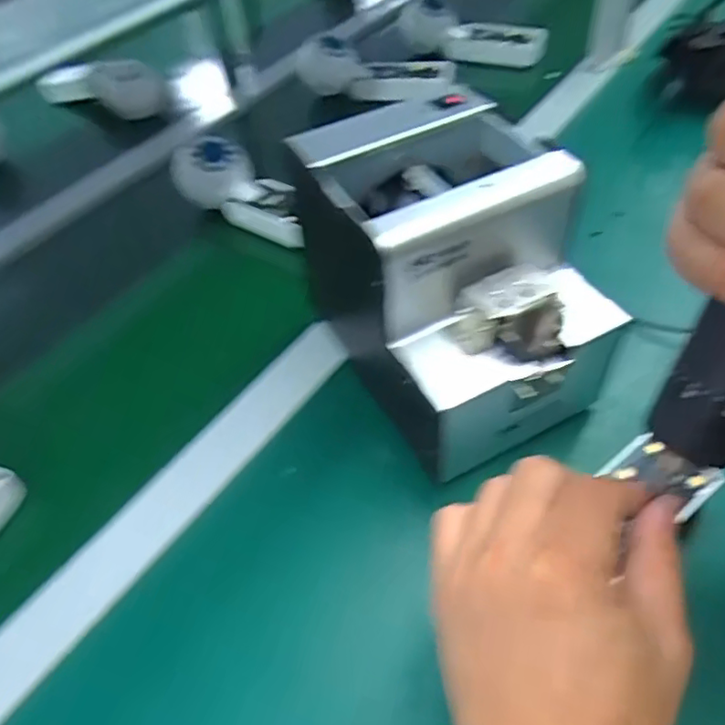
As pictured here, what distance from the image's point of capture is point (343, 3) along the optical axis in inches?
39.85

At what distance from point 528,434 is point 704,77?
1.555 feet

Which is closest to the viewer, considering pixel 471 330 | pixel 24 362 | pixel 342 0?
pixel 471 330

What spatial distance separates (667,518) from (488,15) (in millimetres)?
1393

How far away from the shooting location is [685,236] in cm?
19.9

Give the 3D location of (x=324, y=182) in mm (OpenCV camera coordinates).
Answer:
(-21, -98, 334)

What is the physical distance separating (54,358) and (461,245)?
51.4 cm

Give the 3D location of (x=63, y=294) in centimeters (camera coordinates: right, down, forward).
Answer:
(-30.8, -7.0, 63.0)

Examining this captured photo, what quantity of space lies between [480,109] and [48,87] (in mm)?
631

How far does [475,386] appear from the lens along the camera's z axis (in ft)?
1.04

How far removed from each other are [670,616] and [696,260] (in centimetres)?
12.2

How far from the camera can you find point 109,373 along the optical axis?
26.37 inches

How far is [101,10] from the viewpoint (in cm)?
106.7

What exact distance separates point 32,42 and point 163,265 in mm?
759

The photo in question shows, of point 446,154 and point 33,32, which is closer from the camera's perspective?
point 446,154

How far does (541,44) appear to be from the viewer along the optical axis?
0.74 meters

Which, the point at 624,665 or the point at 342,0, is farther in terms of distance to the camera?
the point at 342,0

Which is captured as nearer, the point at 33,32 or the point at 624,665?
the point at 624,665

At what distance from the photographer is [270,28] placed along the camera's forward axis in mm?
1075

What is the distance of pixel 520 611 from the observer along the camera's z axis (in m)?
0.20

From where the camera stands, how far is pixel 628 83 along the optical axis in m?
0.66

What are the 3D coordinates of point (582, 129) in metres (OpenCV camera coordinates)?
(0.211, -0.224, 0.588)

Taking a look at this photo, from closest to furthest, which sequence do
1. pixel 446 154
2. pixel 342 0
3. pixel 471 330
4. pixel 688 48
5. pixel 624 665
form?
pixel 624 665
pixel 471 330
pixel 446 154
pixel 688 48
pixel 342 0
